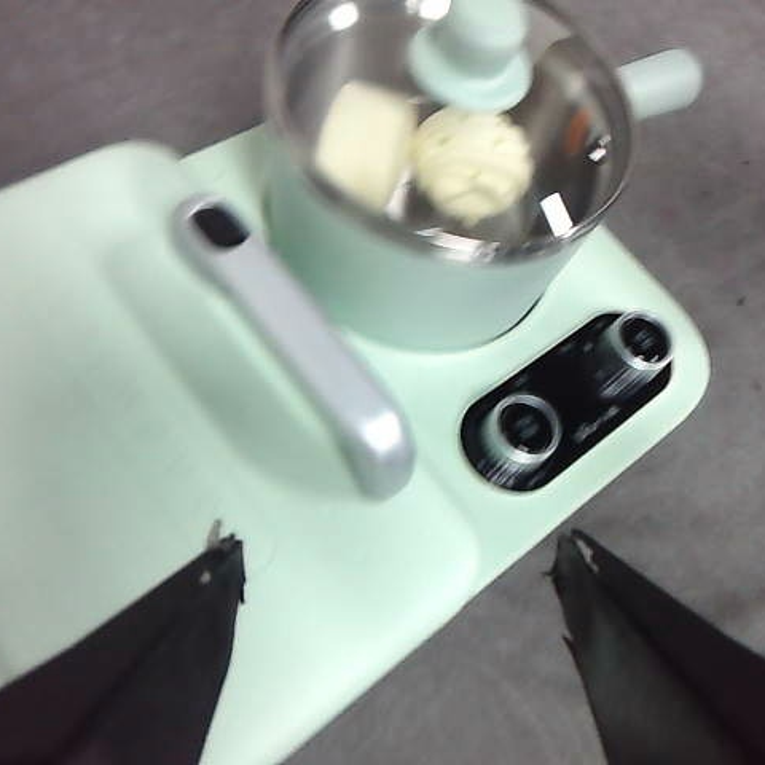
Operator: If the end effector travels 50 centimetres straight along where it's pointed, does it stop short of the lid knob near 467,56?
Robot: no
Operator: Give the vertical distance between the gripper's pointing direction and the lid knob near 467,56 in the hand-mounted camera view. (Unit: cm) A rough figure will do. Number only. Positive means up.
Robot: 9
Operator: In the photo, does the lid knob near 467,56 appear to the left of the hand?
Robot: no
